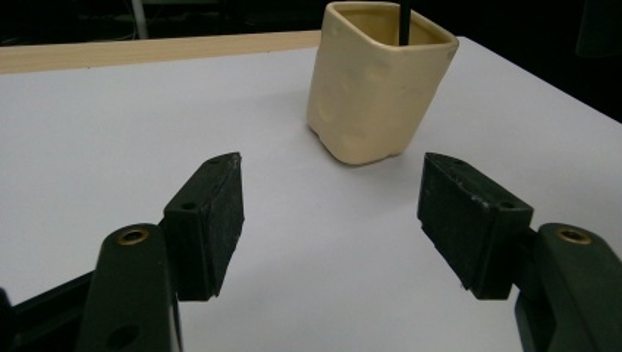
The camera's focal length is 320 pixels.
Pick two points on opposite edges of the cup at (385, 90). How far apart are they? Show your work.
Actual span: about 9.8 cm
Opposite edges: (317, 57), (426, 110)
Span in the image = sqrt((426 - 317)^2 + (110 - 57)^2) = 121 px
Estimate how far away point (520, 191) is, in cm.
29.6
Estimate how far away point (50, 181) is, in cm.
22.1
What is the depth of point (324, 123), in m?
0.274
